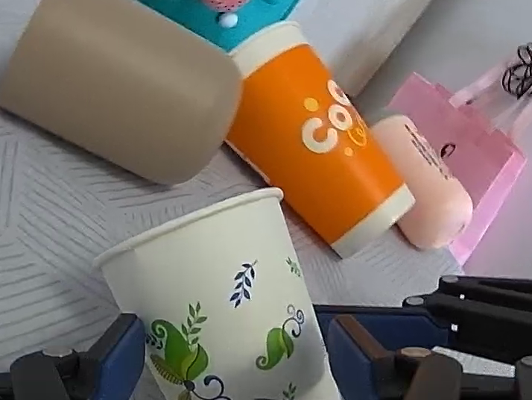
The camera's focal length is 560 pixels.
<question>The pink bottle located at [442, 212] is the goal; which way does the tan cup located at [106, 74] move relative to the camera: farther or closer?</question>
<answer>farther</answer>
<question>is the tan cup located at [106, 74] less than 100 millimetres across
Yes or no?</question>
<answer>yes</answer>
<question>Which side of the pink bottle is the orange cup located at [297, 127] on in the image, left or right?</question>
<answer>left</answer>
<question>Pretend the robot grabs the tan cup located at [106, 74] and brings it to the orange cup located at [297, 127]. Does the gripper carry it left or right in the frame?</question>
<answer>right</answer>
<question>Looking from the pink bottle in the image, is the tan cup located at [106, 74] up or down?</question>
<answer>up</answer>
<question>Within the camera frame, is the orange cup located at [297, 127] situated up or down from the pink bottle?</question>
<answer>up</answer>
